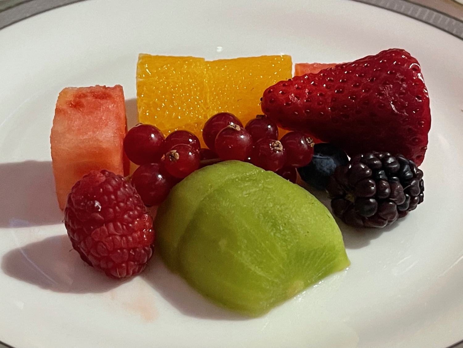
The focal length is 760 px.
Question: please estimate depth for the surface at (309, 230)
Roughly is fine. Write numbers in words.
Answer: eighteen centimetres

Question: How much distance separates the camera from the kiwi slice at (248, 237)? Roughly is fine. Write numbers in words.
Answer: eighteen centimetres

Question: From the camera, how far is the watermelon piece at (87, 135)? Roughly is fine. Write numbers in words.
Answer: nineteen centimetres

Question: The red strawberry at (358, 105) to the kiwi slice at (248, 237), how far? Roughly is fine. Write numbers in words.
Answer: five centimetres

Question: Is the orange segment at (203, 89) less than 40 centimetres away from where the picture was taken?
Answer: yep

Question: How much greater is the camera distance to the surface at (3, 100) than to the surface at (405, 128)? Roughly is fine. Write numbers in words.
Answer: three centimetres

